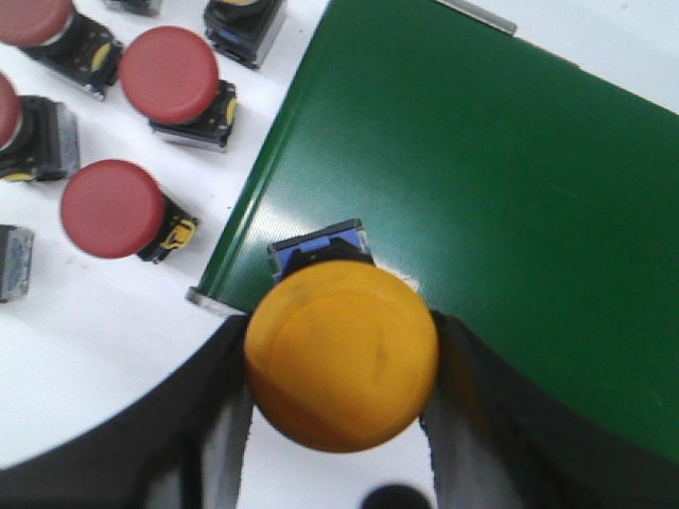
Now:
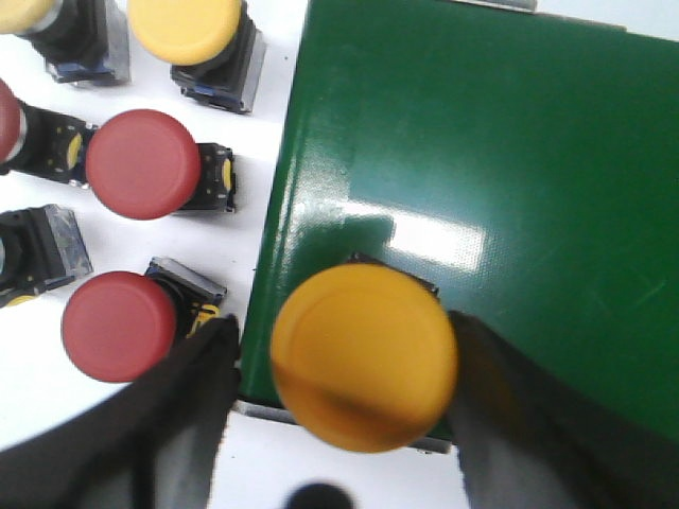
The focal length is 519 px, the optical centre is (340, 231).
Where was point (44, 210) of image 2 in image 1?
[55, 105]
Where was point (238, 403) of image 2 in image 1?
[203, 296]
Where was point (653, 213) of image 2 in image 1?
[570, 215]
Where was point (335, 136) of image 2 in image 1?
[336, 93]
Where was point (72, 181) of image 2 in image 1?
[87, 86]
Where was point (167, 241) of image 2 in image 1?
[156, 163]
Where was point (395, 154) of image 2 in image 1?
[381, 120]
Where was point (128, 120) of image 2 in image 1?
[168, 34]
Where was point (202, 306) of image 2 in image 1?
[181, 220]
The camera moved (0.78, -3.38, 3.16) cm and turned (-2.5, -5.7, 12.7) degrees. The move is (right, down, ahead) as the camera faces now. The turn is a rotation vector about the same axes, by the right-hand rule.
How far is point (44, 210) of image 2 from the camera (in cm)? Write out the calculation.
Same point in image 1: (55, 105)
Lens distortion: small
Corrected for the turn = (55, 105) rotated by (2.5, 5.7, -12.7) degrees = (95, 146)
Disparity in y = 146 − 210 = -64 px
Pixels from centre = 146 − 231 = -85 px
Depth = (focal length × move down − pixels from centre × move ahead) ÷ disparity = (519 × (-3.38) − (-85) × 3.16) ÷ (-64) = (-1754.22 − (-268.6)) ÷ (-64) = -1485.62 ÷ (-64) = 23.2 cm
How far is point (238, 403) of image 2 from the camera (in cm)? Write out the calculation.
Same point in image 1: (203, 296)
Lens distortion: small
Corrected for the turn = (203, 296) rotated by (2.5, 5.7, -12.7) degrees = (272, 294)
Disparity in y = 294 − 403 = -109 px
Pixels from centre = 294 − 231 = 63 px
Depth = (focal length × move down − pixels from centre × move ahead) ÷ disparity = (519 × (-3.38) − 63 × 3.16) ÷ (-109) = (-1754.22 − 199.08) ÷ (-109) = -1953.3 ÷ (-109) = 17.9 cm
